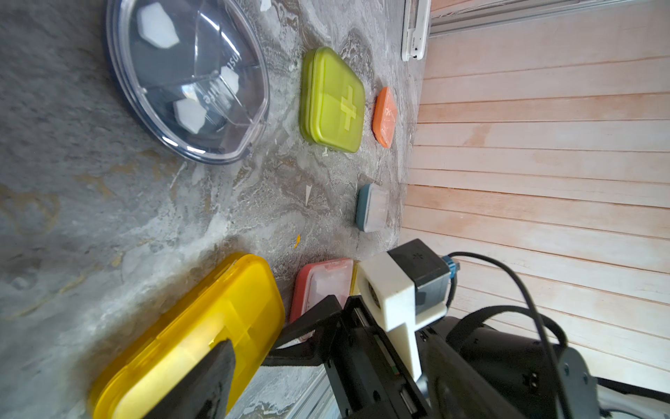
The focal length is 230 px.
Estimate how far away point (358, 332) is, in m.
0.185
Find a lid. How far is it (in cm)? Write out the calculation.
Pixel: (187, 60)
Edge pixels: (118, 82), (268, 82)
Size in the image = 268 - 118 = 150 px
Real size ≈ 7.1 cm
Distance from the camera = focal length · real size / size in the image = 230 · 7.1 / 150 = 10.9 cm
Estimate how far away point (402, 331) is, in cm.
14.7
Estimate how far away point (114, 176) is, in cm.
9.6
